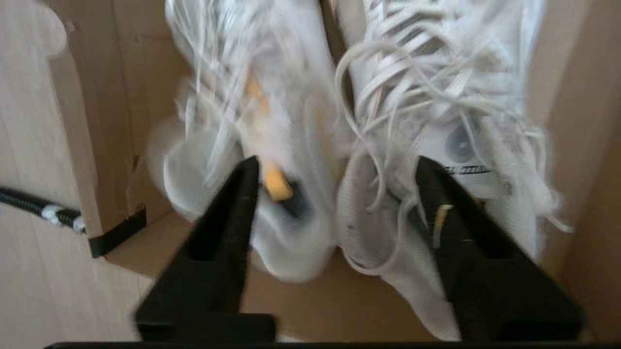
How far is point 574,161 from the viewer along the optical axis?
9.41 inches

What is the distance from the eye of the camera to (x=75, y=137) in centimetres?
19.9

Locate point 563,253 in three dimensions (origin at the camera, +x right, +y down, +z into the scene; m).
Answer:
(0.215, 0.067, 0.265)

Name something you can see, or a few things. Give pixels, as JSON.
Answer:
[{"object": "shoes", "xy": [387, 96]}]

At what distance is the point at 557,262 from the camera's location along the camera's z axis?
0.266 meters

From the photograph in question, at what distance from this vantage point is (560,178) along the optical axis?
247mm

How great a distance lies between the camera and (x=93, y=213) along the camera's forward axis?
0.211m

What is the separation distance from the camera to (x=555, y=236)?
0.263 metres

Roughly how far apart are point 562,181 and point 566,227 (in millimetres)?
43

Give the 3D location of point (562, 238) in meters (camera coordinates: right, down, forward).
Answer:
(0.212, 0.054, 0.263)

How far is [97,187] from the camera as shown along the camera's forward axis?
20.9 cm

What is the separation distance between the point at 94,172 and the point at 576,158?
350 mm

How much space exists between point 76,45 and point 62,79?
0.073ft

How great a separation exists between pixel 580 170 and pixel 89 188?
0.360 m

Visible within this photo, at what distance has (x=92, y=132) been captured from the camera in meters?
0.202
